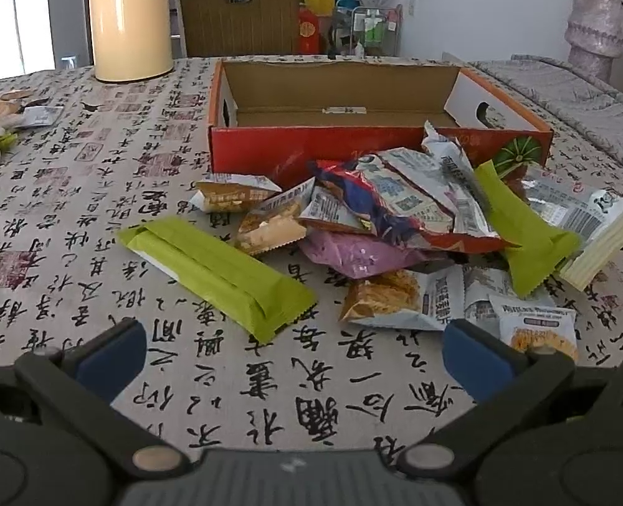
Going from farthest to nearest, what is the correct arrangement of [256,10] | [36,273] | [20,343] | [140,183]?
[256,10] > [140,183] > [36,273] > [20,343]

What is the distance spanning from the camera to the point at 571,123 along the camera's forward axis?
62.7 centimetres

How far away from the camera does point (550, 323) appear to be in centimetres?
25.8

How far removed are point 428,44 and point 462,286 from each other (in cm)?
186.6

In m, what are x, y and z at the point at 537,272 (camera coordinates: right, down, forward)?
(0.156, 0.016, 0.295)

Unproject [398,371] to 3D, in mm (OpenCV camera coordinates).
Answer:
(51, 70, 264)

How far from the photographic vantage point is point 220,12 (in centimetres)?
123.5

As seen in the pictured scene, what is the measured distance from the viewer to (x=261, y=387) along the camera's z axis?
251 millimetres

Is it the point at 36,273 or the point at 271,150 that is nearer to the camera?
the point at 36,273

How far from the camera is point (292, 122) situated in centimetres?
55.7

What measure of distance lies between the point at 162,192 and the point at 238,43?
41.95 inches

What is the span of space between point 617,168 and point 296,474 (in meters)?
0.632

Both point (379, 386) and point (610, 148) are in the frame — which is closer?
point (379, 386)

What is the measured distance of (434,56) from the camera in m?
1.820

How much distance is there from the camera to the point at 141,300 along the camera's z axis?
0.979ft

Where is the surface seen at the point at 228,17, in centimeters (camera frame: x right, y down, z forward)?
(-24.7, -70.1, 125.1)

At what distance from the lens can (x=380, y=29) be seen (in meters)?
2.052

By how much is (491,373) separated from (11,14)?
10.432 ft

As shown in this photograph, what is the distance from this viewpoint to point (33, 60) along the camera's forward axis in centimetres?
240.1

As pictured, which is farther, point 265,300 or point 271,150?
point 271,150

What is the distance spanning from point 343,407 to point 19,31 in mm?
3092

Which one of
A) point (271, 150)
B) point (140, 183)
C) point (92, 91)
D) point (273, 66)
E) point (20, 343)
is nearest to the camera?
point (20, 343)

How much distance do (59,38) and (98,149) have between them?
2.762 metres
